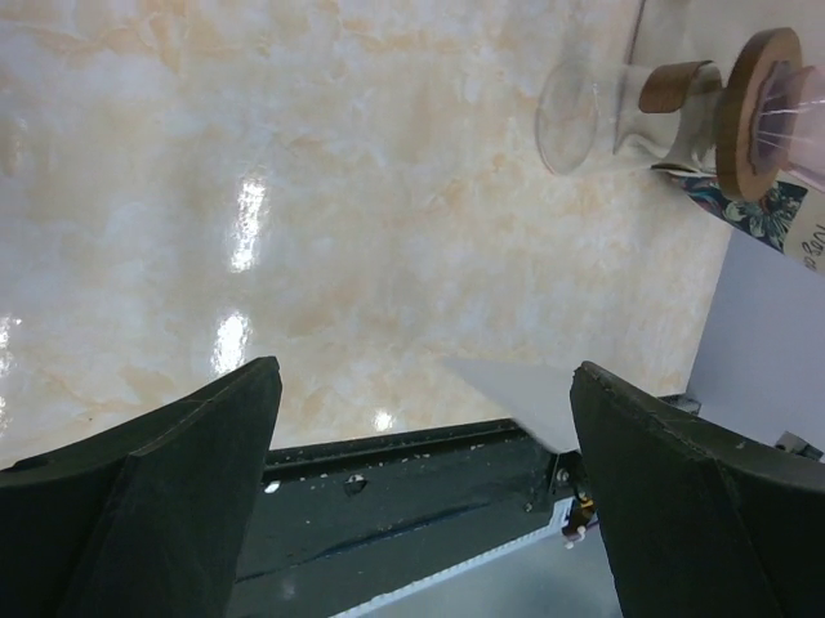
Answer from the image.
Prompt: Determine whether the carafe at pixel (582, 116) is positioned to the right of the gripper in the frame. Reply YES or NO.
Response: YES.

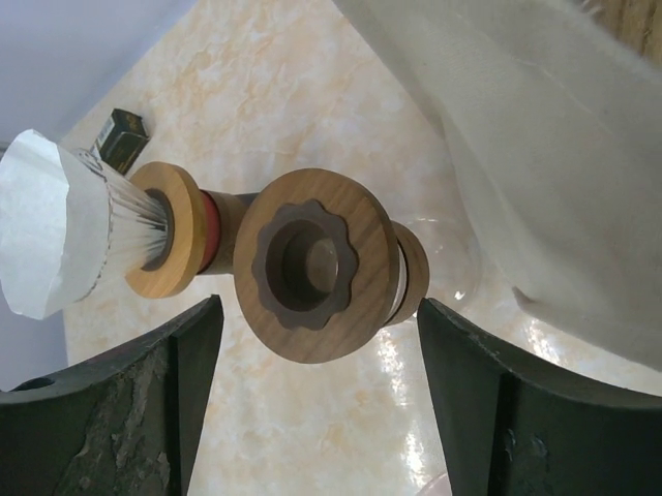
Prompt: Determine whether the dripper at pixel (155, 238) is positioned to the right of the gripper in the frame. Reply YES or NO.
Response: NO.

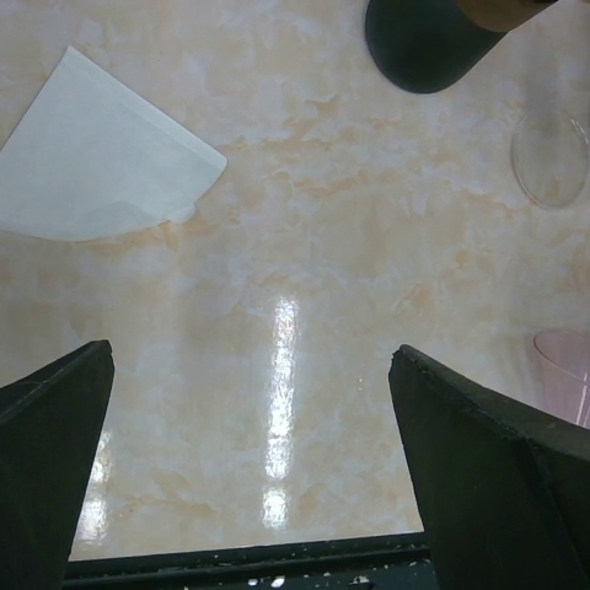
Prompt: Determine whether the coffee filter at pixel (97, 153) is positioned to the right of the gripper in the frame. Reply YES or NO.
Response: NO.

